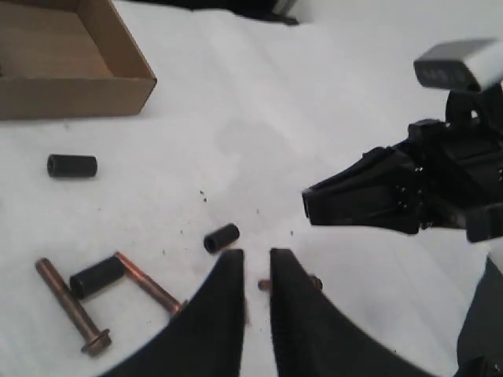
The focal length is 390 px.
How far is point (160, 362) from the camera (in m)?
0.06
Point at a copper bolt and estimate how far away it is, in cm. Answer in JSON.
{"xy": [98, 339], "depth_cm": 25.1}
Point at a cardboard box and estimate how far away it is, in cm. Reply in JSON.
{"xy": [72, 62], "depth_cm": 39.5}
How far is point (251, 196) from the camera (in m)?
0.44
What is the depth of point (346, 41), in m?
0.85
